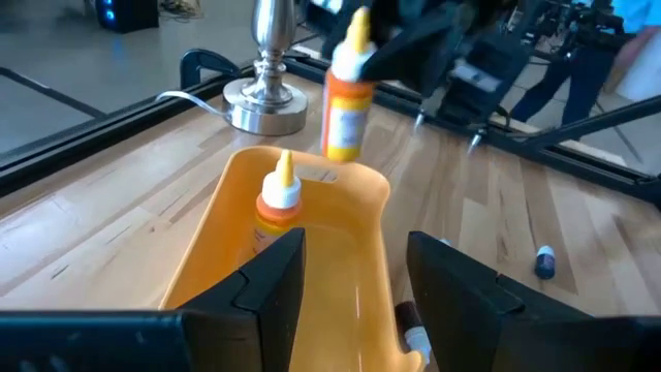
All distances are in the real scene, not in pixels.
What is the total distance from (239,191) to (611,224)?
0.525 metres

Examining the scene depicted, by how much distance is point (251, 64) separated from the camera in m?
0.615

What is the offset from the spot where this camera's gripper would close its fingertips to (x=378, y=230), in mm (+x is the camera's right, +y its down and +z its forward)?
(31, 19, 193)

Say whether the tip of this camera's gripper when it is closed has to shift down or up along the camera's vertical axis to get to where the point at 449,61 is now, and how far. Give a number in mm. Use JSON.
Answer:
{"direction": "up", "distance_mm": 110}

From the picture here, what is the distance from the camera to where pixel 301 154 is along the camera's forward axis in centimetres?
30.8

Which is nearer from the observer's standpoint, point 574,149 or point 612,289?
point 612,289

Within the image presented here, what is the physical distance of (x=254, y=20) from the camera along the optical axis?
0.431 m

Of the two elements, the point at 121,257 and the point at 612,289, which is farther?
the point at 612,289

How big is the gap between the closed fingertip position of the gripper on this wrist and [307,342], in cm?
17.6

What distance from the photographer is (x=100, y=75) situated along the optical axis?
7.850 ft

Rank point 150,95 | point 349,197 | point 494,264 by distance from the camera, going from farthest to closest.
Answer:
point 150,95 → point 494,264 → point 349,197

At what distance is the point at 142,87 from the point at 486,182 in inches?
101.86

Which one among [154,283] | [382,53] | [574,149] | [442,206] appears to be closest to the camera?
[382,53]

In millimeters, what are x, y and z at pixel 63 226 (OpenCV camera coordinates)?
(-237, 34, 291)

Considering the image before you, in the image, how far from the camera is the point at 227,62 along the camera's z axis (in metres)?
0.562

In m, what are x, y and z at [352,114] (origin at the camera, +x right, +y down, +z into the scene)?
(0.014, -0.052, 0.232)

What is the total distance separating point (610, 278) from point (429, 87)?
1.109ft

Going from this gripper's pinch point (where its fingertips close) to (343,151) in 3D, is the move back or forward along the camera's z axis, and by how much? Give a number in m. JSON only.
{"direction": "forward", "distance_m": 0.141}

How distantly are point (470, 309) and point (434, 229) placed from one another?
334 millimetres

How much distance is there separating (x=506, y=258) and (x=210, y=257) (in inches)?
12.50

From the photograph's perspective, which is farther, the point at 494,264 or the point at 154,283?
the point at 494,264

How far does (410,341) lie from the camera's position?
0.861 feet

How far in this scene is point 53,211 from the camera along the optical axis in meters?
0.302

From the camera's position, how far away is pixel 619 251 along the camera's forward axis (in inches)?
16.96

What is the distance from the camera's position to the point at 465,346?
0.072 meters

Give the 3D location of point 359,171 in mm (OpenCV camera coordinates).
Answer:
(26, -17, 314)

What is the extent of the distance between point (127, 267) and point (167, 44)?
3.469 m
